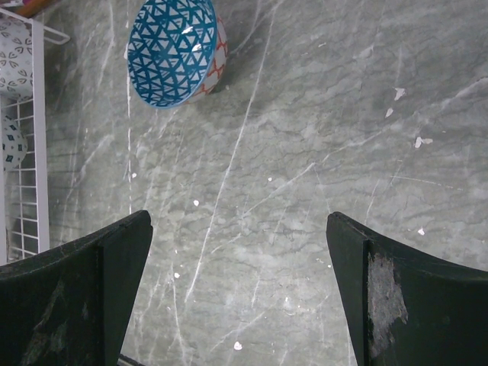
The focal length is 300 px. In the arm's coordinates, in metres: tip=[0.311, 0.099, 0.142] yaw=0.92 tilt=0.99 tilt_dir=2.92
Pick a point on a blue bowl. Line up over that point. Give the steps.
Blue bowl: at (171, 45)
Spot straight below the gripper: (328, 198)
Offset right in the picture ≈ -0.166 m
Offset up in the picture ≈ 0.162 m
Picture right, in the arm's axes = (cos(yaw), sin(yaw)) = (cos(0.92), sin(0.92)) = (0.606, 0.796)
Picture up, in the arm's axes = (-sin(yaw), cos(yaw)) = (-0.796, 0.606)
Move = offset right × picture right + offset up × picture up = -0.166 × (0.606, 0.796) + 0.162 × (-0.796, 0.606) = (-0.230, -0.034) m
Goal = tip + move = (0.311, 0.099) + (-0.230, -0.034) = (0.081, 0.065) m
Distance to move = √((-0.230)² + (-0.034)²) = 0.232 m
Lined up before the move (within 0.02 m)? 0.232 ≥ 0.02, so no
